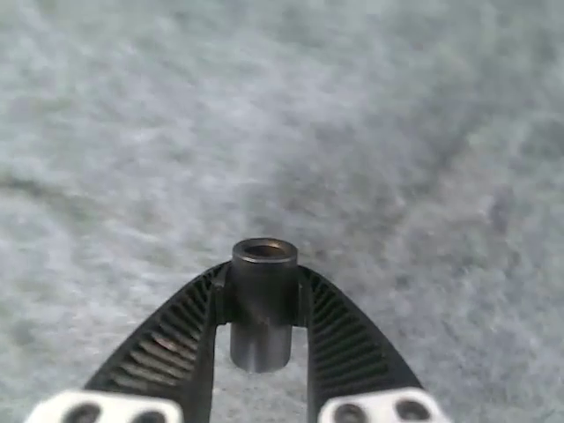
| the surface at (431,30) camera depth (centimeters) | 11.3 |
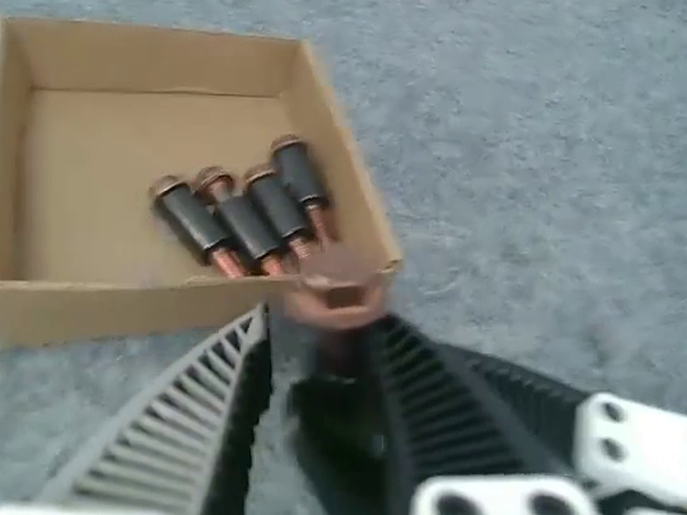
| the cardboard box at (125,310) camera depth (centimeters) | 20.4 |
